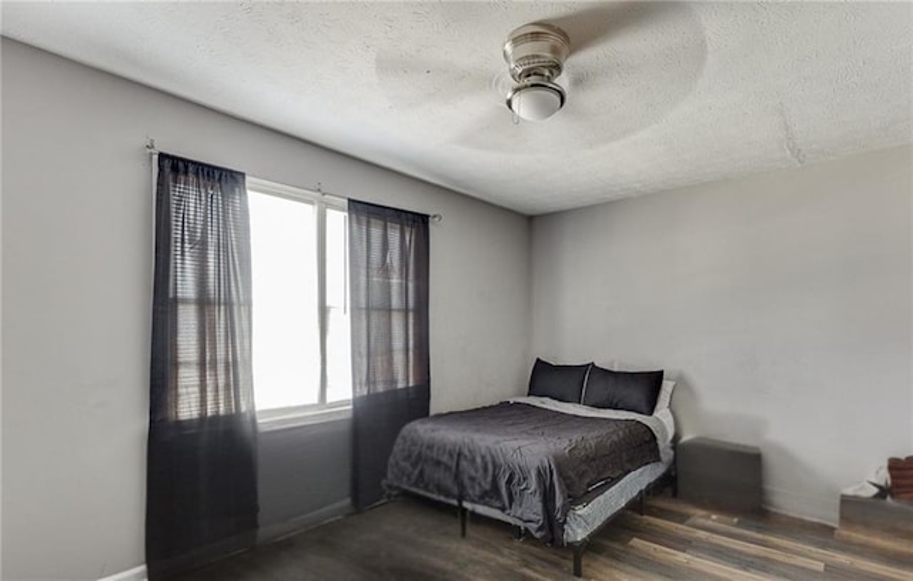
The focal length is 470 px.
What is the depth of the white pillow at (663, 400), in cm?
387.5
